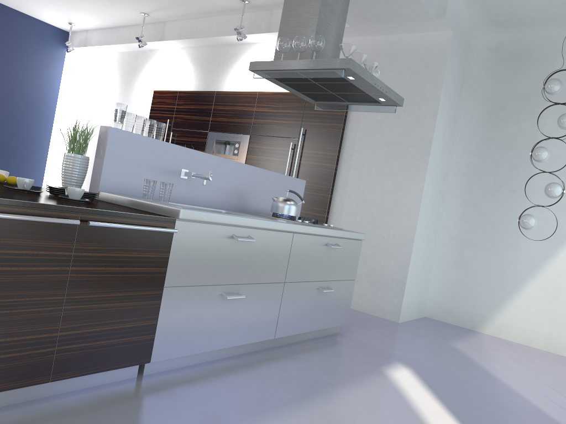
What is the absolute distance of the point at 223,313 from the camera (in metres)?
2.95

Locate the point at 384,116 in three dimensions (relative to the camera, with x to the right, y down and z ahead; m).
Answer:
(1.17, -1.10, 5.63)

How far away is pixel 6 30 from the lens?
8.26 meters

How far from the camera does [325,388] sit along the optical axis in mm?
2885

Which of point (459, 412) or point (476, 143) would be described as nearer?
point (459, 412)

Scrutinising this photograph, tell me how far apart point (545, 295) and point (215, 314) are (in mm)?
4030

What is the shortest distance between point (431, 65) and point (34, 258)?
4659 millimetres

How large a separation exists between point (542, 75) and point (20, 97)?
816cm

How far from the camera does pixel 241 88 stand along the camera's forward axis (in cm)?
694

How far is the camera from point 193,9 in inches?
269

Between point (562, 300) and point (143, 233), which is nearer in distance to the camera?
point (143, 233)

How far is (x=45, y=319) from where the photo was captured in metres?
2.04

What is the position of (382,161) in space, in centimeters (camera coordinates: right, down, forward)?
(114, -58, 559)

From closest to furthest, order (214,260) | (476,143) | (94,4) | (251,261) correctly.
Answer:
1. (214,260)
2. (251,261)
3. (476,143)
4. (94,4)

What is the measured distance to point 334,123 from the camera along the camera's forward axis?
19.5ft

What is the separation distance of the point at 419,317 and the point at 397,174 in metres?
1.75

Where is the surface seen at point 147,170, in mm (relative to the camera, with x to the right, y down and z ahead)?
(-884, -273, 3205)

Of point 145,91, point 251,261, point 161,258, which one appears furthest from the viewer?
point 145,91

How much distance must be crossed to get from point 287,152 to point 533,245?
3066mm

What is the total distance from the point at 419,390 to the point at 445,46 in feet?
12.3

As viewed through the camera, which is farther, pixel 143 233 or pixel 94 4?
pixel 94 4

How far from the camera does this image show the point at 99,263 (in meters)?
2.20

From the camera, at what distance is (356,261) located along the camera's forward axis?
14.0 ft
